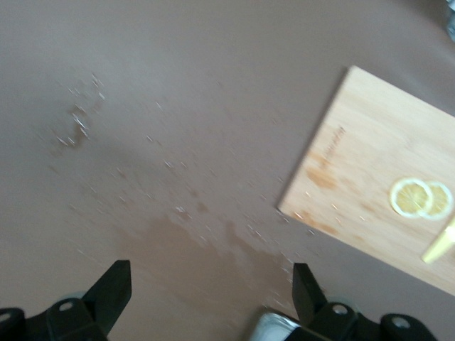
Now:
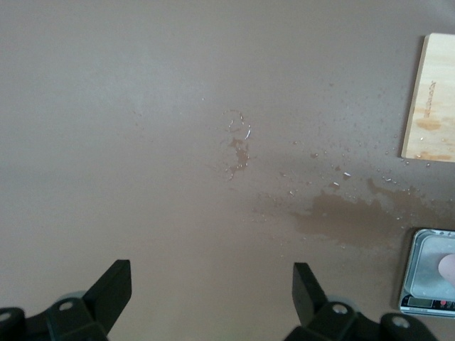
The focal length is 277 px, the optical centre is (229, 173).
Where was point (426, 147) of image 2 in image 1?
[311, 207]
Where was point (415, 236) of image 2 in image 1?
[264, 319]
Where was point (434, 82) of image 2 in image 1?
[342, 128]
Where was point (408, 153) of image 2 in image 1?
[285, 207]
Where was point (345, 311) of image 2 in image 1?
on the gripper
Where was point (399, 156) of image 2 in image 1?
[276, 207]
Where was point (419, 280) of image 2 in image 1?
out of view
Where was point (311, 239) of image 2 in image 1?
[131, 274]
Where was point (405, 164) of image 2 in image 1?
[282, 221]
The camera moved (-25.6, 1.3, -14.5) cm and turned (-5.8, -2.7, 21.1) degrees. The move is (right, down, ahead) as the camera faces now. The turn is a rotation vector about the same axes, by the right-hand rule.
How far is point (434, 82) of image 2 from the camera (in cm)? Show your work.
Match in image 1: (342, 128)
Lens distortion: small
Without the rotation = (342, 128) rotated by (5.8, 2.7, -21.1) degrees = (330, 56)
Parallax in x = 330 - 434 = -104 px
Pixels from centre = 330 - 229 = 101 px
Depth = (focal length * move right - pixels from centre * move ahead) / parallax = (277 * (-25.6) - 101 * (-14.5)) / (-104) = (-7091.2 - (-1464.5)) / (-104) = -5626.7 / (-104) = 54.1 cm
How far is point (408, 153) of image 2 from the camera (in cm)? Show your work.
Match in image 1: (285, 207)
Lens distortion: small
Without the rotation = (285, 207) rotated by (5.8, 2.7, -21.1) degrees = (302, 155)
Parallax in x = 302 - 408 = -106 px
Pixels from centre = 302 - 229 = 73 px
Depth = (focal length * move right - pixels from centre * move ahead) / parallax = (277 * (-25.6) - 73 * (-14.5)) / (-106) = (-7091.2 - (-1058.5)) / (-106) = -6032.7 / (-106) = 56.9 cm
